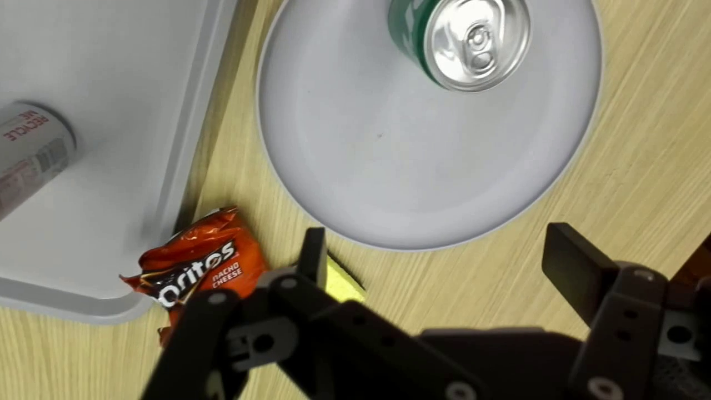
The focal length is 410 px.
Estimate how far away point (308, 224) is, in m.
0.374
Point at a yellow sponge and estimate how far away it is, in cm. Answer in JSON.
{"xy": [343, 282], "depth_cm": 38.7}
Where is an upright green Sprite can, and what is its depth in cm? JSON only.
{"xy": [477, 45], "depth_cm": 20.0}
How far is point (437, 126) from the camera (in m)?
0.332
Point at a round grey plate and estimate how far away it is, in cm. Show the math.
Location: (422, 166)
Edge pixels: (260, 125), (588, 125)
Size in the image = 588 - 260 = 328 px
True size ≈ 26.4 cm
Depth = focal length × true size / size in the image = 410 × 26.4 / 328 = 33.0 cm
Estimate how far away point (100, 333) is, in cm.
42.2
